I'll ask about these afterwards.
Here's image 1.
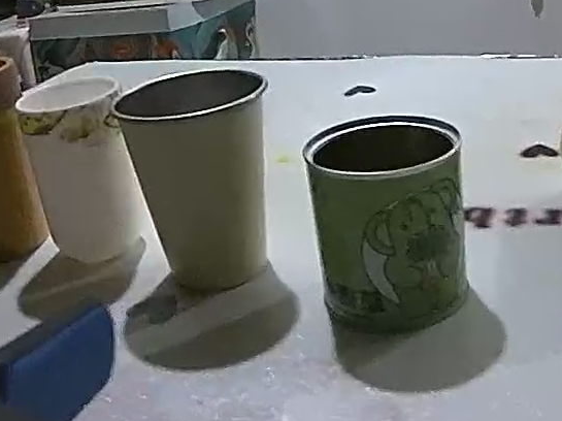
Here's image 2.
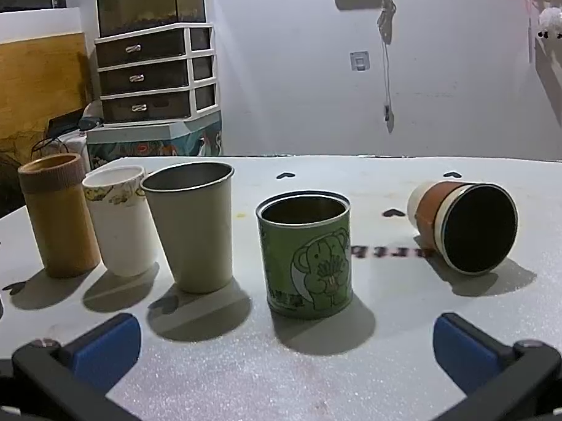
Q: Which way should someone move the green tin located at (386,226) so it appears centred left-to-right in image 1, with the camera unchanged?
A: Left
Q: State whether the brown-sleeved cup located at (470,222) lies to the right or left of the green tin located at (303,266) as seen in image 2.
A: Right
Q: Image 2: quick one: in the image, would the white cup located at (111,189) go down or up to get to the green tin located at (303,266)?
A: Down
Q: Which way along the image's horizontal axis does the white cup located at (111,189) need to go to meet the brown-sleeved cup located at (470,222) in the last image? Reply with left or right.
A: Right
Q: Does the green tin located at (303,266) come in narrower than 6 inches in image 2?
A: Yes
